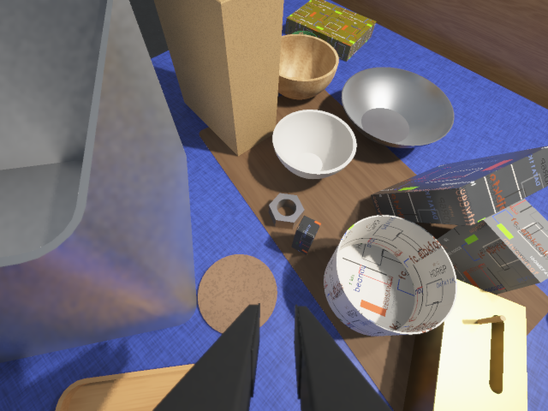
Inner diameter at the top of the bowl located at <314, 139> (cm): 10
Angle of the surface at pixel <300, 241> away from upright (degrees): 0
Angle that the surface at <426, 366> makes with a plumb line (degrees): 0
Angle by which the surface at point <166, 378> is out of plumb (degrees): 90
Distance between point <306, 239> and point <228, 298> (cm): 11
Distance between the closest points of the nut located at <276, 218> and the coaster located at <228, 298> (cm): 5
